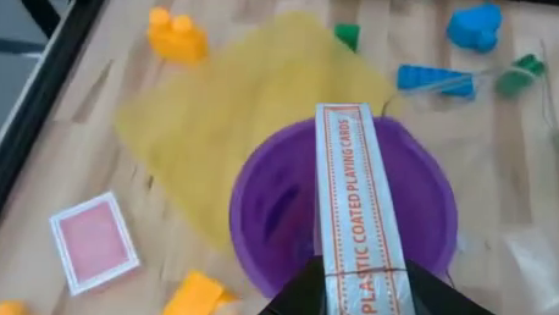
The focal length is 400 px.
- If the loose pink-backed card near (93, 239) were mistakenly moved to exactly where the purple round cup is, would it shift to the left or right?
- right
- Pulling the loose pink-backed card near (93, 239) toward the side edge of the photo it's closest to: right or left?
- left
